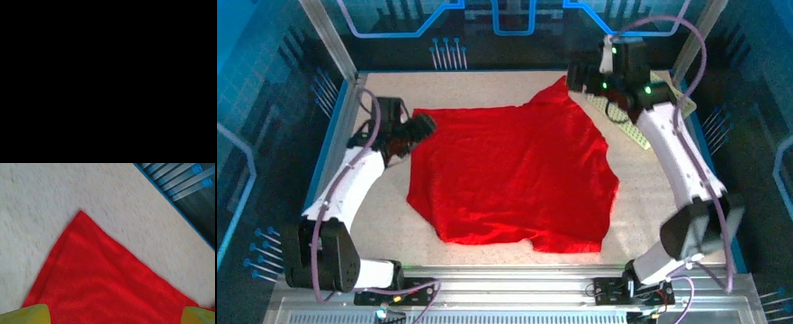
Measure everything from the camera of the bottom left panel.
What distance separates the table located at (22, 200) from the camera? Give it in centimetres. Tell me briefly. Approximately 26.3 centimeters.
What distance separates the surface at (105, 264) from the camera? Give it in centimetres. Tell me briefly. Approximately 31.0 centimeters.
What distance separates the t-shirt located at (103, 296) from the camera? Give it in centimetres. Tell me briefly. Approximately 29.9 centimeters.
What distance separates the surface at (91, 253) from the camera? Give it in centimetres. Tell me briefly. Approximately 30.1 centimeters.
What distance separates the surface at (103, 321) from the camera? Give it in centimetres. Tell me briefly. Approximately 29.1 centimeters.
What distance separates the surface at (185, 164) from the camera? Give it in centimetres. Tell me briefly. Approximately 35.5 centimeters.
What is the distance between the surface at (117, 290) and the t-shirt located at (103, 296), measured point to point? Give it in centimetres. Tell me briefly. Somewhere around 2.9 centimeters.
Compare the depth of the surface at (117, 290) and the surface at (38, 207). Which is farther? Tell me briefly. Farther: the surface at (117, 290)
